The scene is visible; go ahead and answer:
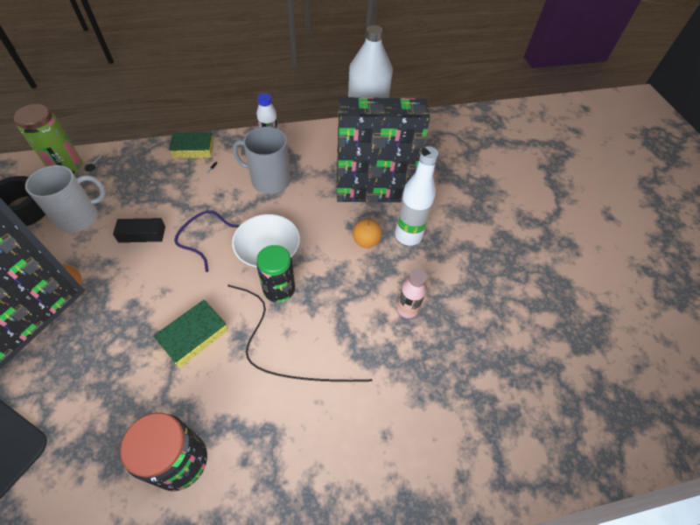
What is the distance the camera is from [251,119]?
205.7 cm

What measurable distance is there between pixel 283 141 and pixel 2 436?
72.0 centimetres

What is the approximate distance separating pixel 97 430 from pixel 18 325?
8.02 inches

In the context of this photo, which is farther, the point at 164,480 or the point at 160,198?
the point at 160,198

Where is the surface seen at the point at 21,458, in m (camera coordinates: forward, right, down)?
(0.654, -0.497, 0.296)

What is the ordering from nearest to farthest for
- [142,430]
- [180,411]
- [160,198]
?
[142,430] → [180,411] → [160,198]

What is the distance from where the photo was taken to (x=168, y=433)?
1.853 ft

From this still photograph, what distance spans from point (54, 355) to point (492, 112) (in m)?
1.16

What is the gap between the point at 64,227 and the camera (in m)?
0.89

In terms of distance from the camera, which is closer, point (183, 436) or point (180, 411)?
point (183, 436)

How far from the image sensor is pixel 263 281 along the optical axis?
2.532ft

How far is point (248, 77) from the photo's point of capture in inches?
88.24

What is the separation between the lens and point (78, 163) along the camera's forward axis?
989 mm

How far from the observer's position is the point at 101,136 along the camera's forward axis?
1944 millimetres

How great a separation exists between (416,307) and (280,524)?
16.07 inches

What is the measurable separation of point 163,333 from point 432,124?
834mm

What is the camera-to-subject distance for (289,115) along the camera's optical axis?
208.7 cm

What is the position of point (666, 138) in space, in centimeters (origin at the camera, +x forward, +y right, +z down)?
(116.0, 84.9, -33.2)

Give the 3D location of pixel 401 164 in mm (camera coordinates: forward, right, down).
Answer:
(891, 105, -203)

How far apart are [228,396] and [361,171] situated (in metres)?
0.51

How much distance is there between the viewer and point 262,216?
0.91 m

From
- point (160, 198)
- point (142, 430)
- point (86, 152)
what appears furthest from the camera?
point (86, 152)
